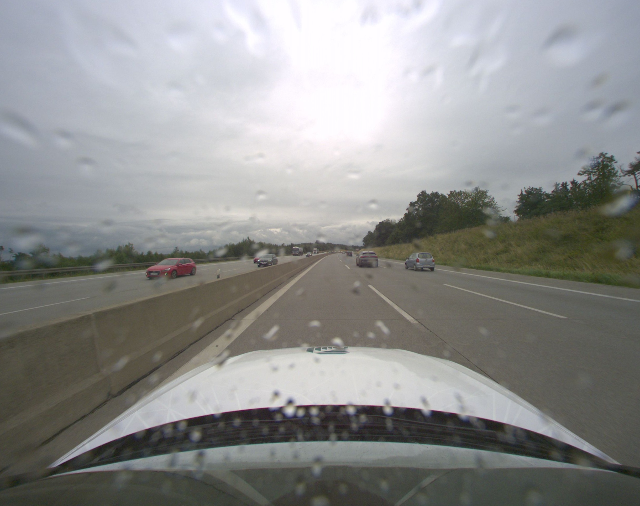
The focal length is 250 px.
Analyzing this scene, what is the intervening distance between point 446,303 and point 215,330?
20.3ft

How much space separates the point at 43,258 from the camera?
6214 centimetres

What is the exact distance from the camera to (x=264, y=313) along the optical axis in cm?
637

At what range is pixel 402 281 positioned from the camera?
42.9 ft

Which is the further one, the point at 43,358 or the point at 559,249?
the point at 559,249

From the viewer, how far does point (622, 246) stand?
49.2 ft

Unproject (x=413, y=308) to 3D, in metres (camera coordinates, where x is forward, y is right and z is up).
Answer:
(6.75, 2.48, -1.46)

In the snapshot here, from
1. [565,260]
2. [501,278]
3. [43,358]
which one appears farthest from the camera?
[565,260]

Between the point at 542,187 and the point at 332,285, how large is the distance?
2305 inches

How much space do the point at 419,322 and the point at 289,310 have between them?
3.11 m

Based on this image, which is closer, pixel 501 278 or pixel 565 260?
pixel 501 278

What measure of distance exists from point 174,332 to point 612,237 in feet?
81.0

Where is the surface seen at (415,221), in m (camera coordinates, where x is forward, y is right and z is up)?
(78.48, 29.78, 9.65)

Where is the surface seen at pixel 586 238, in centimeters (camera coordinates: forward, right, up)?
(1766, 1883, 100)

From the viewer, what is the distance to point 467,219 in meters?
61.1

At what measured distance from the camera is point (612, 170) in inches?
1605

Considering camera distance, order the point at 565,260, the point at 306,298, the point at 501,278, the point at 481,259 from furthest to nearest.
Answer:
the point at 481,259 > the point at 565,260 > the point at 501,278 > the point at 306,298

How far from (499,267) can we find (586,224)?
699 centimetres

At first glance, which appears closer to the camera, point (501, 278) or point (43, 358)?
point (43, 358)

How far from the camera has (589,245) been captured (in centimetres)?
1734

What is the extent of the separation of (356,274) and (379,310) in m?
10.5

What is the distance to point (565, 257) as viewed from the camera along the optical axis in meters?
18.0

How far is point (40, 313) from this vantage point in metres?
8.17
